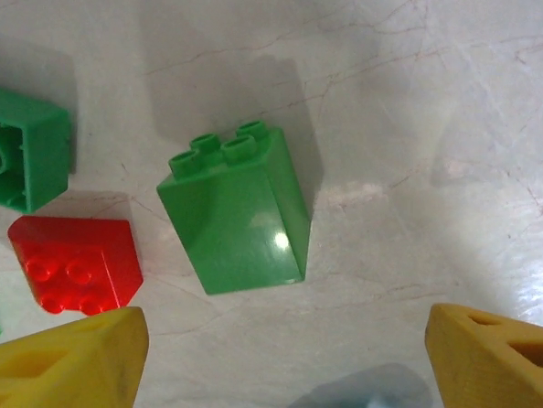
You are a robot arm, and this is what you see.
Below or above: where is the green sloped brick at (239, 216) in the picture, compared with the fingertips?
The green sloped brick at (239, 216) appears above the fingertips in the picture.
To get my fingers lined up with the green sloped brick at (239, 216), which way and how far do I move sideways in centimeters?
Best guess: 1.2 cm left.
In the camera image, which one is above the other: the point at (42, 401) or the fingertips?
The fingertips appear above the point at (42, 401) in the camera image.
